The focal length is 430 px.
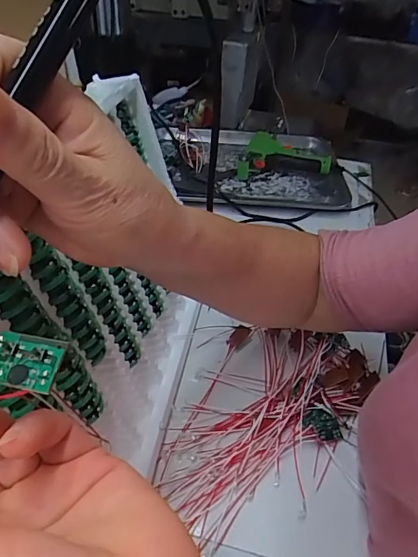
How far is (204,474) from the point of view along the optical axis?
1.177 feet

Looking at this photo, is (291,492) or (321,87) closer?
(291,492)

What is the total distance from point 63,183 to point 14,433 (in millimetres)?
92

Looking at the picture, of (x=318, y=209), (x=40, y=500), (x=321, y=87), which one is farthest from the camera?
(x=321, y=87)

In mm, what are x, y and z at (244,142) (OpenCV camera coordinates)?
(67, -258, 823)

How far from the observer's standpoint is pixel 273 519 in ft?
1.123

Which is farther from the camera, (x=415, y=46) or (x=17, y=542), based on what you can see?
(x=415, y=46)

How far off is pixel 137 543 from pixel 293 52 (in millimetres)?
2347

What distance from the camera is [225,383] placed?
1.401ft

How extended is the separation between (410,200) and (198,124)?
5.207 ft

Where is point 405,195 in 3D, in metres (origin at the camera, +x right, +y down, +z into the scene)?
(0.972, -0.410, 2.150)

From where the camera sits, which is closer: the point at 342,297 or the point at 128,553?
the point at 128,553

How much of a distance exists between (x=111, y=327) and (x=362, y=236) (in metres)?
0.209

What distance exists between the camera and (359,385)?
1.374ft

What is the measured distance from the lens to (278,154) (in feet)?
2.433

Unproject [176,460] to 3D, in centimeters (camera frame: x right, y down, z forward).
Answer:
(-2.7, 15.4, 36.9)

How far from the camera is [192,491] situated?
34.9 cm

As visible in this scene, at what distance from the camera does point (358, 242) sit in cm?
33.9

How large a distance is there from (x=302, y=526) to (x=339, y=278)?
0.646 feet

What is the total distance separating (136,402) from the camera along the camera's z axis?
0.365 m

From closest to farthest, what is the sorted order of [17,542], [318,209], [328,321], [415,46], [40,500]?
[17,542] < [40,500] < [328,321] < [318,209] < [415,46]

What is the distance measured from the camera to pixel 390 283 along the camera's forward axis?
0.311 m

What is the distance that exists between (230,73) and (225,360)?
60.0cm
